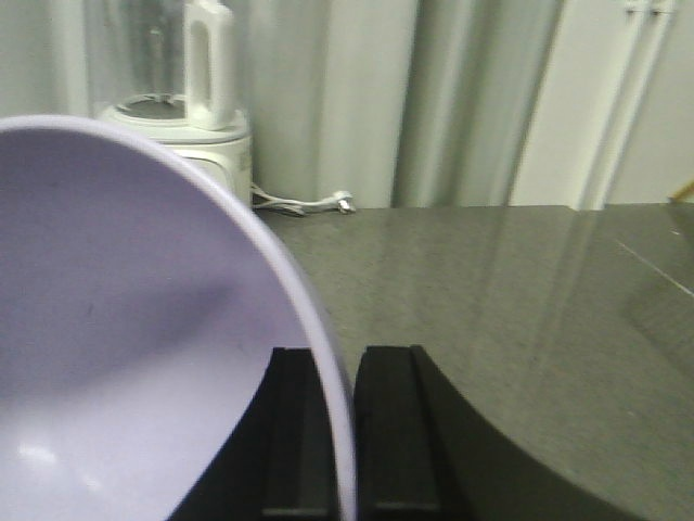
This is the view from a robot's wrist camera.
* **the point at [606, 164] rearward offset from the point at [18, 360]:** 82 cm
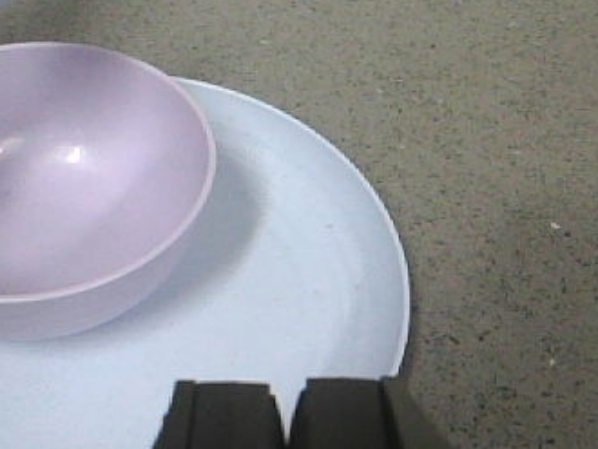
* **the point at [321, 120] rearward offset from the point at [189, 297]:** 9 cm
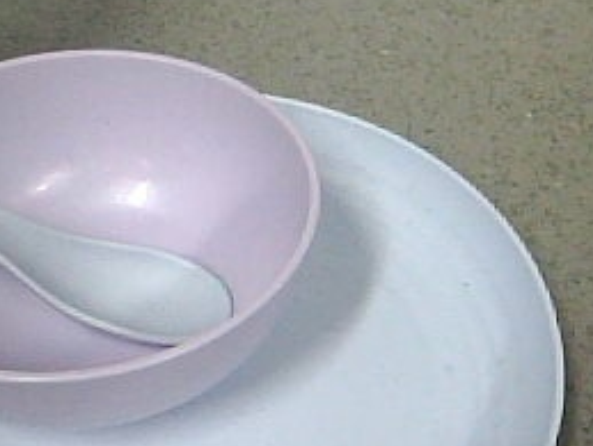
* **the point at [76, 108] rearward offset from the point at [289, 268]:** 8 cm
